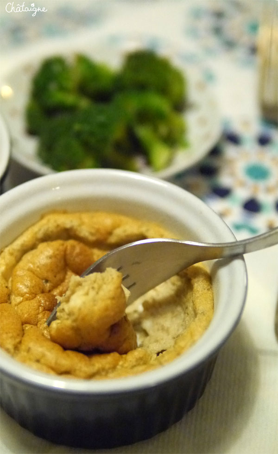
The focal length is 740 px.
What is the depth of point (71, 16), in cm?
71.5
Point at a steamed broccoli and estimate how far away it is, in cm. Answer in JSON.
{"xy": [107, 111], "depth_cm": 55.3}
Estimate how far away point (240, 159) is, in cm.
57.4
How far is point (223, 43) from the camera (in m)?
0.69
